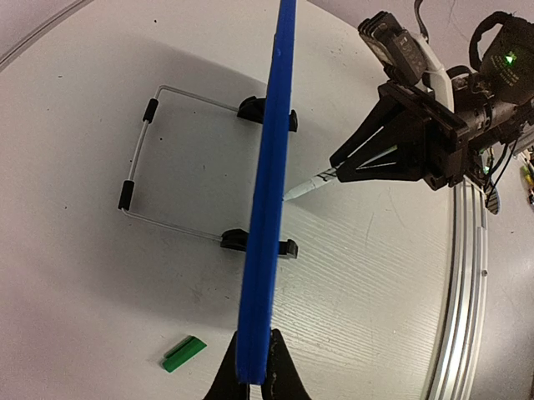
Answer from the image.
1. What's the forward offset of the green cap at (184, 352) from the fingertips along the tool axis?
Approx. 0.071 metres
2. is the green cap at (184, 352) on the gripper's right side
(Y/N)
N
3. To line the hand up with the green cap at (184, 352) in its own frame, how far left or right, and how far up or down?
Left by 0.065 metres, then down by 0.127 metres
